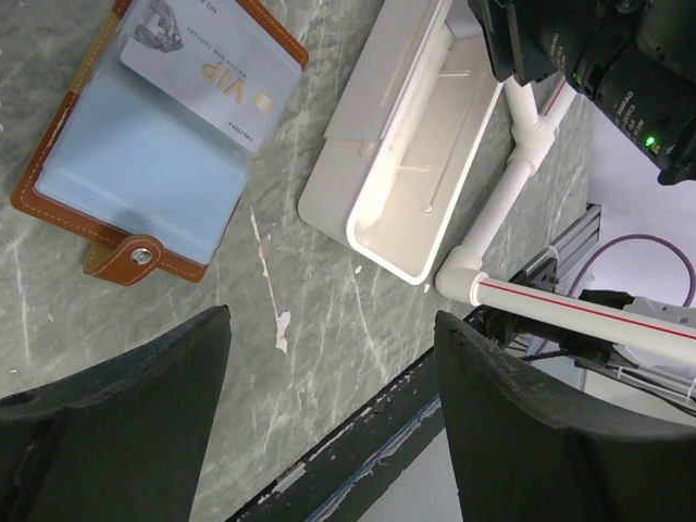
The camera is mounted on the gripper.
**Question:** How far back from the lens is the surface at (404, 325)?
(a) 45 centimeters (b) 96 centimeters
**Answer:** a

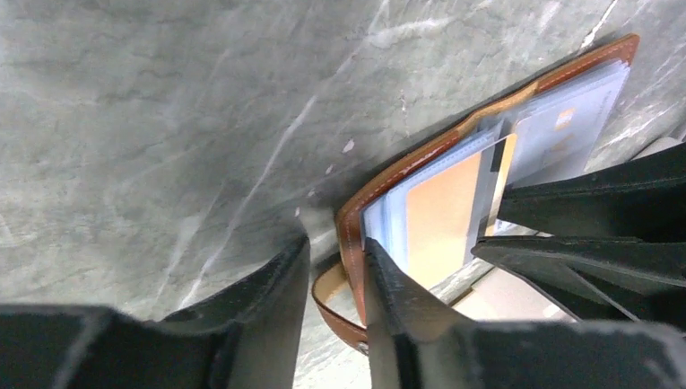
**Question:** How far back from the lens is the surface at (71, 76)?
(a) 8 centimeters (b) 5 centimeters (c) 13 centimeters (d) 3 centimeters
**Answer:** a

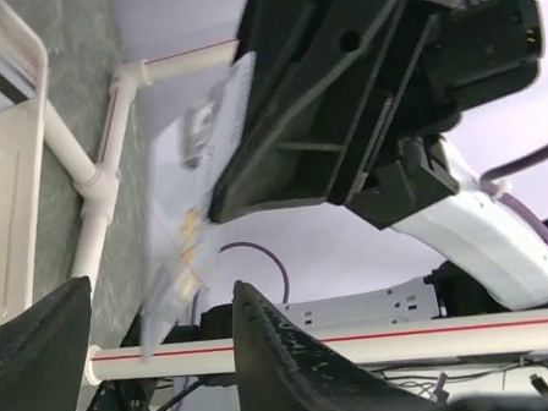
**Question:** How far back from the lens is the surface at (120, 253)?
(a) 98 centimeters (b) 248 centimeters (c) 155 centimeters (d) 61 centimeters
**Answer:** d

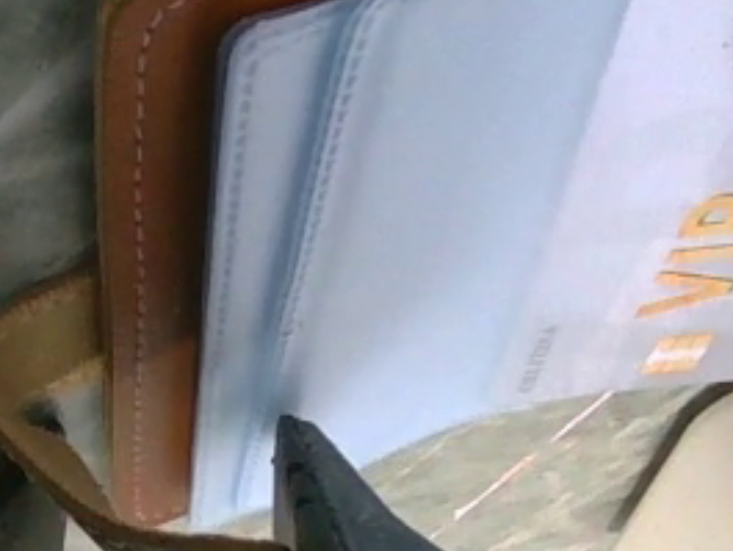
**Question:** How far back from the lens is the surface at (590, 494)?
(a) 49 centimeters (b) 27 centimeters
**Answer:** b

